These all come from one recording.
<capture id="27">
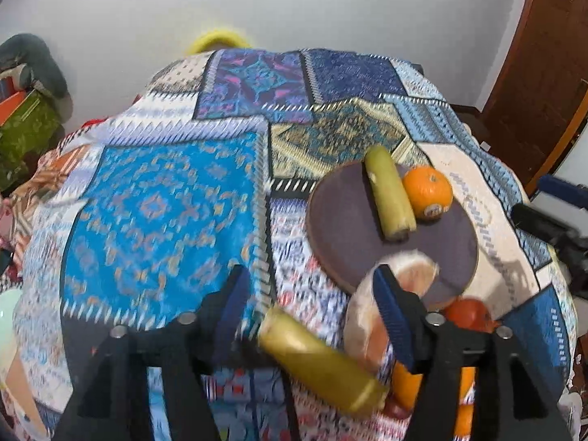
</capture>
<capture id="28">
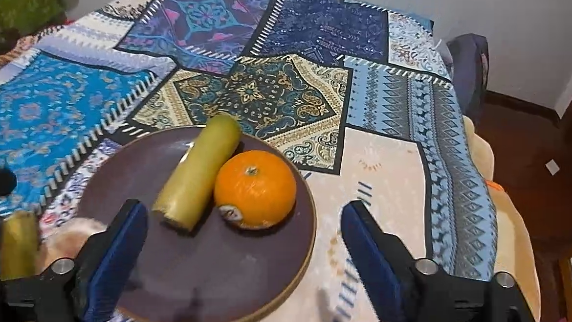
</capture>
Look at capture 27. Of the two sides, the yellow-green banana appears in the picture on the right.
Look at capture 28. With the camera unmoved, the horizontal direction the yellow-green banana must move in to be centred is right.
